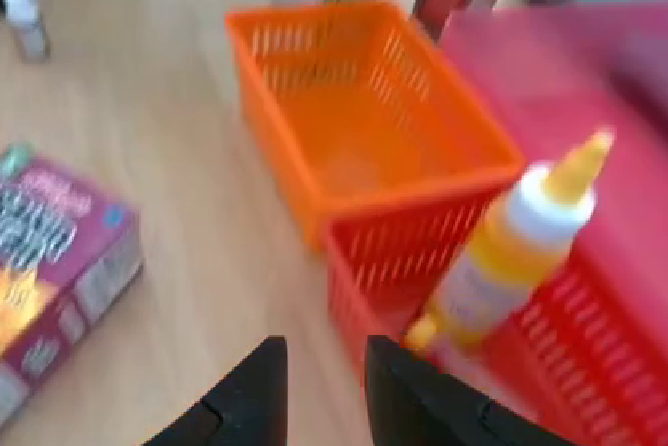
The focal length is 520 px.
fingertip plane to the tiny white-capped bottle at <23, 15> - 25.2 cm
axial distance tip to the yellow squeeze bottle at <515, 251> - 8.3 cm
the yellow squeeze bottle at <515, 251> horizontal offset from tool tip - 7.8 cm to the right
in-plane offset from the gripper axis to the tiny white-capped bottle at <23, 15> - 16.4 cm to the left, 9.0 cm up
